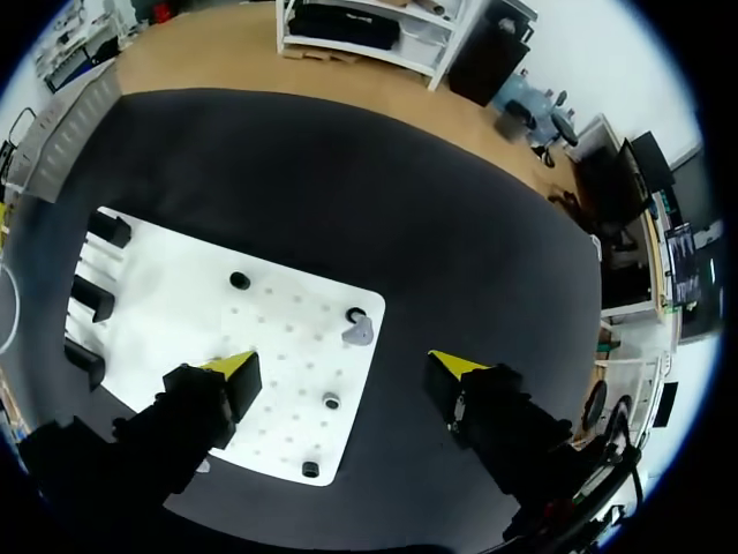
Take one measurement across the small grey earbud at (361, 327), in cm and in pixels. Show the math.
Actual size: about 1.7 cm
Endpoints: (354, 344), (367, 317)
Size in the image = sqrt((367 - 354)^2 + (344 - 317)^2) = 30 px
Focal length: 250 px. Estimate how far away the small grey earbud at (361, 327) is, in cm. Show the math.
Depth = focal length * actual size / size in the image = 250 * 1.7 / 30 = 14.2 cm
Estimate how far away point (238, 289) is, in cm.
15.4
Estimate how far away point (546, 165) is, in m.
1.405
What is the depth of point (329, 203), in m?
0.186
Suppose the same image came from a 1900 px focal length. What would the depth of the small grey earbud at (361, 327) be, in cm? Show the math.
Depth = focal length * actual size / size in the image = 1900 * 1.7 / 30 = 107.7 cm
